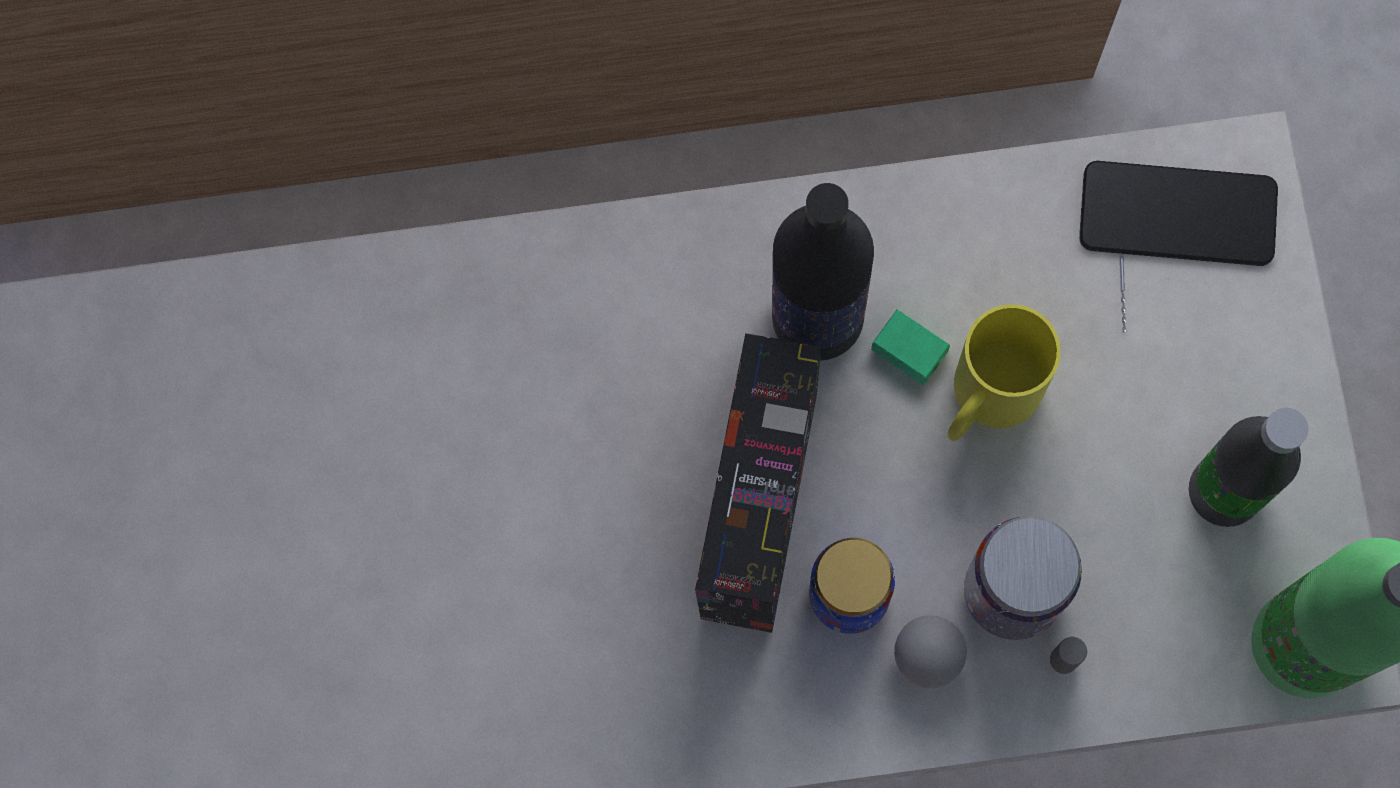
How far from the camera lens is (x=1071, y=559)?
1.768 metres

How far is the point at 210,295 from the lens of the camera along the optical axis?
77.49 inches

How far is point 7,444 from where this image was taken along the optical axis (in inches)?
76.51

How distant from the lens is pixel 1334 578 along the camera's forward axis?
5.388 ft

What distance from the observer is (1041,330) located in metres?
1.852

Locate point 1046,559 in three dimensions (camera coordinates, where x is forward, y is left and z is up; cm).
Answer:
(176.9, -25.9, -12.4)

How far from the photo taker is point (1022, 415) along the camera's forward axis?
1892 mm

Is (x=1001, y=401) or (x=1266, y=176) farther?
(x=1266, y=176)

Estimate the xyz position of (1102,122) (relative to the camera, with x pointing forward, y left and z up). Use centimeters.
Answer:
(286.5, -48.8, 32.9)

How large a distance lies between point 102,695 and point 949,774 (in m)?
1.119

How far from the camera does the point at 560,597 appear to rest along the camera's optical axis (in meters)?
1.902

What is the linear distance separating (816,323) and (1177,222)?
0.340 metres

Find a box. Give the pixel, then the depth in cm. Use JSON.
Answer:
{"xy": [758, 483], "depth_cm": 175.6}

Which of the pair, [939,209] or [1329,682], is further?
[939,209]

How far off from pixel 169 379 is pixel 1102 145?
2.625ft

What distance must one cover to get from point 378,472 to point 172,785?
297 mm

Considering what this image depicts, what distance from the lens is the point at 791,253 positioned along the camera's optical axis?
1741 mm

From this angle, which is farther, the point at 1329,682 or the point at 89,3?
the point at 89,3
